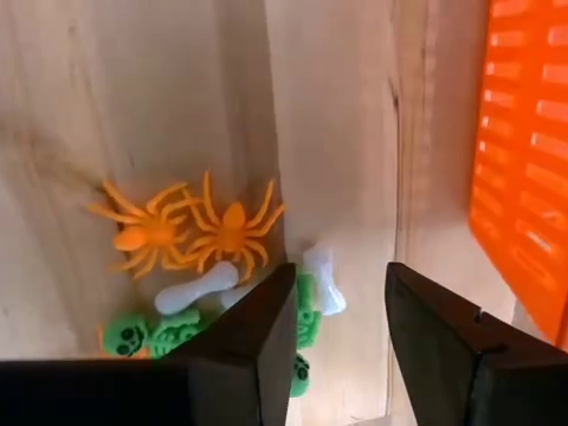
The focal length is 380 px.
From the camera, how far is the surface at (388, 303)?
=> 4 in
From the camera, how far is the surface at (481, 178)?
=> 4 in
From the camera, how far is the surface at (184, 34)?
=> 4 in
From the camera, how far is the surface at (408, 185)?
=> 5 in
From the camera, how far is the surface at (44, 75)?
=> 4 in
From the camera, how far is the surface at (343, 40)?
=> 4 in
